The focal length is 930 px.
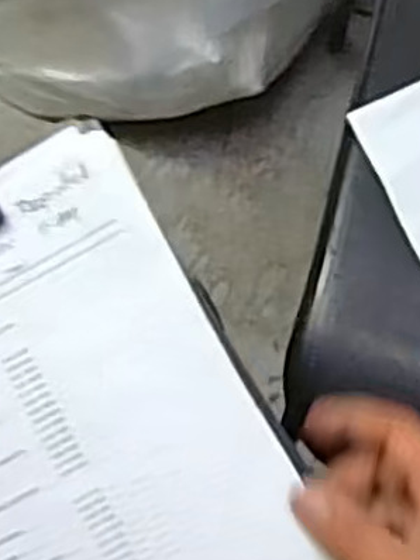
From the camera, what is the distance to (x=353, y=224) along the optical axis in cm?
53.4

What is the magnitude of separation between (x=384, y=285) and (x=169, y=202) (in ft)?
1.635

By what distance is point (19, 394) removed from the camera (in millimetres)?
391

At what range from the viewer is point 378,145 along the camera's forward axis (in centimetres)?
54.6

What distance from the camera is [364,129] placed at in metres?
0.547

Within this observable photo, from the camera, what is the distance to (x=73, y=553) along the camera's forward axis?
0.375 metres

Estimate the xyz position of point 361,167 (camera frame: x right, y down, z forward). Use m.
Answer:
(0.087, -0.064, 0.541)

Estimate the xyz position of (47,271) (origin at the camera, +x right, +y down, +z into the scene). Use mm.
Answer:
(-70, -3, 403)

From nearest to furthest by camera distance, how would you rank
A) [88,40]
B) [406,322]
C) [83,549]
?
[83,549]
[406,322]
[88,40]

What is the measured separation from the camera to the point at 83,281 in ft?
1.310

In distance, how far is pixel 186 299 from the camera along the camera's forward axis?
15.57 inches

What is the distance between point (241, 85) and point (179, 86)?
6.3cm

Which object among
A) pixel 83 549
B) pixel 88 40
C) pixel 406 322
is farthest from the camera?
pixel 88 40

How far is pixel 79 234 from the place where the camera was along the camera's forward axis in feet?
1.327

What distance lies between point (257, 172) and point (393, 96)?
46.2cm

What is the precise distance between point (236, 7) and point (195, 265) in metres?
0.265

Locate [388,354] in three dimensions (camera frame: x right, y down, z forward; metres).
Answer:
(0.103, 0.043, 0.530)

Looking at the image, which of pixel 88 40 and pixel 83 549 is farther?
pixel 88 40

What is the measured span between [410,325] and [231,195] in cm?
50.6

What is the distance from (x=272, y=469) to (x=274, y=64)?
64.8 centimetres

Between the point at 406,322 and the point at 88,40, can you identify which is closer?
the point at 406,322

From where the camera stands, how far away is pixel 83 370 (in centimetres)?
39.2
